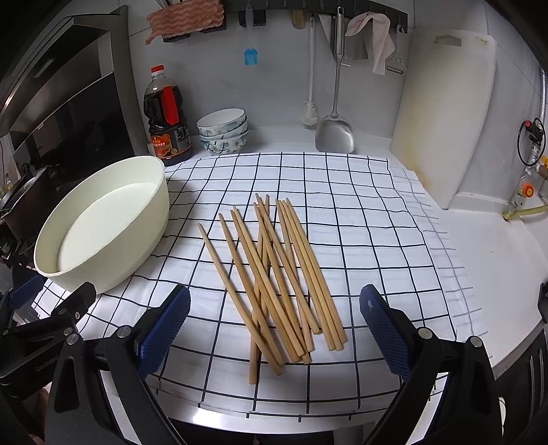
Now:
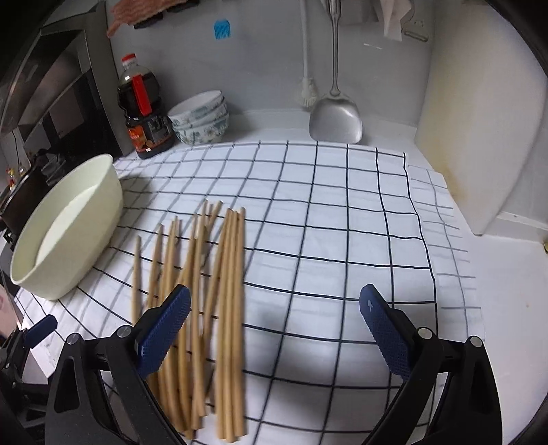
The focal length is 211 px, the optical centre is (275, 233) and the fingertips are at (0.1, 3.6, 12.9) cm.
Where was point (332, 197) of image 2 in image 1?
[345, 190]
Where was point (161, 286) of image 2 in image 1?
[245, 256]
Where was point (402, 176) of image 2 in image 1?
[387, 174]
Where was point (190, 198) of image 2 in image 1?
[236, 194]
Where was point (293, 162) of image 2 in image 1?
[311, 167]
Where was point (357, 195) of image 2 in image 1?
[360, 188]
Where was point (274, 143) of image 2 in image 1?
[293, 154]
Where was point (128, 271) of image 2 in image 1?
[199, 251]
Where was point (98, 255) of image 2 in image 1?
[156, 244]
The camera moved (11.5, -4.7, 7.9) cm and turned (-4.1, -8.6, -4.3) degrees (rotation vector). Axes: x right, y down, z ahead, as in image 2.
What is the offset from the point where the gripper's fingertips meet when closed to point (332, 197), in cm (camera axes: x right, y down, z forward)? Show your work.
In image 1: (345, 190)
Lens distortion: too large to triangulate
Depth ~ 25.4 cm
Right of the camera ~ 7.1 cm
Down from the camera ~ -4.5 cm
Offset = (right, down, depth) - fingertips = (7.1, -4.5, 25.4) - (0.1, 3.6, 12.9) = (7.0, -8.1, 12.5) cm
Between the fingers? no
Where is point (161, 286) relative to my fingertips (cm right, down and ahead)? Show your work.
In image 1: (245, 256)
Lens distortion: too large to triangulate
Depth ~ 18.3 cm
Right of the camera ~ -11.3 cm
Down from the camera ~ 5.2 cm
Offset = (right, down, depth) - fingertips = (-11.3, 5.2, 18.3) - (0.1, 3.6, 12.9) = (-11.4, 1.6, 5.4) cm
Between the fingers? no
